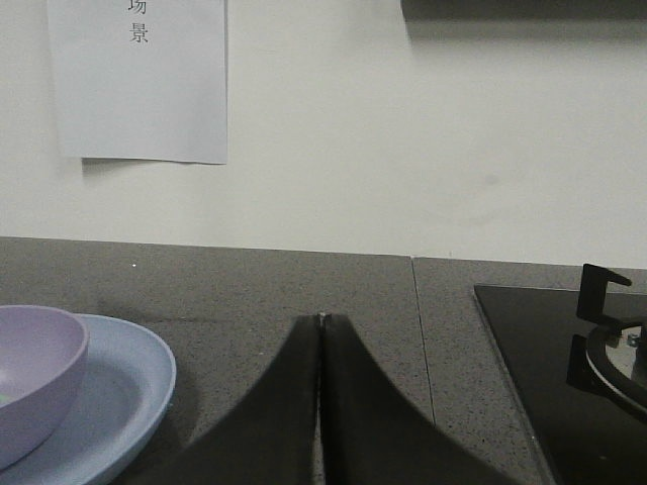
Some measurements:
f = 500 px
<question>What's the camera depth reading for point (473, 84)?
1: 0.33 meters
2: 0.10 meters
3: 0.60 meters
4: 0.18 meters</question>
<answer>3: 0.60 meters</answer>
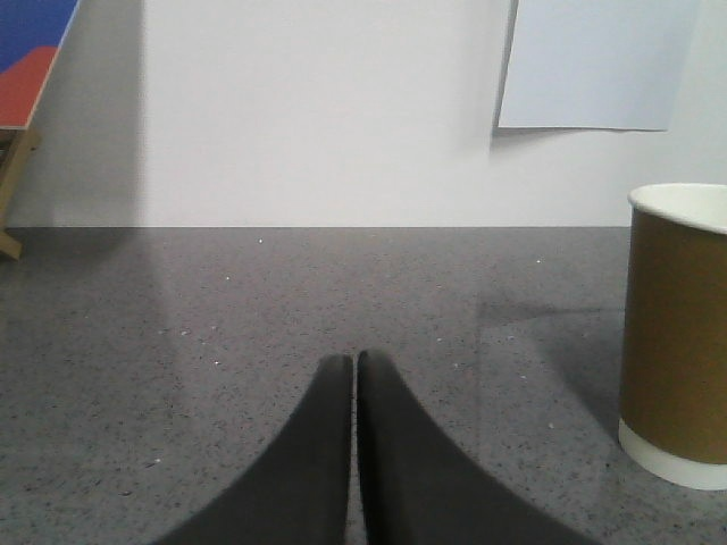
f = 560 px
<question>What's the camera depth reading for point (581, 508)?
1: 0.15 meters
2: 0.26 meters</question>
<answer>2: 0.26 meters</answer>
